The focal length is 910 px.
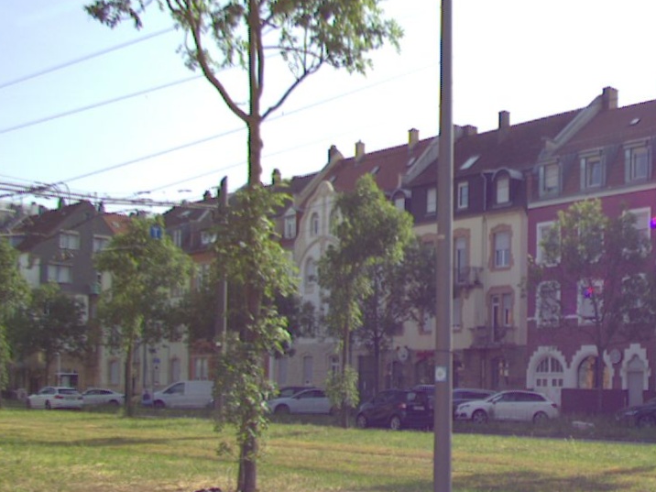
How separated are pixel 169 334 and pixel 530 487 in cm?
5537

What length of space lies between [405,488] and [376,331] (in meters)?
33.2

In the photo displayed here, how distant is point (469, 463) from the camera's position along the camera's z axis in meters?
14.7

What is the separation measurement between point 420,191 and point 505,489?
44.9m

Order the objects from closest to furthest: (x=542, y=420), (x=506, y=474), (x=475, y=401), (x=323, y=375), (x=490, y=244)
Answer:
1. (x=506, y=474)
2. (x=542, y=420)
3. (x=475, y=401)
4. (x=490, y=244)
5. (x=323, y=375)

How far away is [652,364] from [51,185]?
26.5 meters

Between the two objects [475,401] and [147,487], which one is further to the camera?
[475,401]

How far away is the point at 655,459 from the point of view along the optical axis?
588 inches

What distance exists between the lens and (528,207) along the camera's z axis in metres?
48.3

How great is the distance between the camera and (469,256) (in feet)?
168

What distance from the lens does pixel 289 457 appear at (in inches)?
642

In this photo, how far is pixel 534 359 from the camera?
154ft

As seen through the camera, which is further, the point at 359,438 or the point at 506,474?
the point at 359,438

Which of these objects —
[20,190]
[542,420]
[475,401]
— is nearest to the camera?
[20,190]

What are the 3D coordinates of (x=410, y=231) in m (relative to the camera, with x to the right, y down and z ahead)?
(2.43, -0.41, 26.48)

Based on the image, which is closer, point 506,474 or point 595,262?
point 506,474

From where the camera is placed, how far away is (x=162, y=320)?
6371 centimetres

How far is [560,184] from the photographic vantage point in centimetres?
4684

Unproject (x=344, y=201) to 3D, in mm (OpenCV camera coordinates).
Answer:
(1360, -2812, 61770)

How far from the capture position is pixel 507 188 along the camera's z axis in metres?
50.1

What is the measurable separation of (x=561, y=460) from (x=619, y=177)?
31.2 metres

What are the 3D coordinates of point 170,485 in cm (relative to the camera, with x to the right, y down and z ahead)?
(-181, 275, 1110)

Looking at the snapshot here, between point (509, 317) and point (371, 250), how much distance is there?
90.0 feet
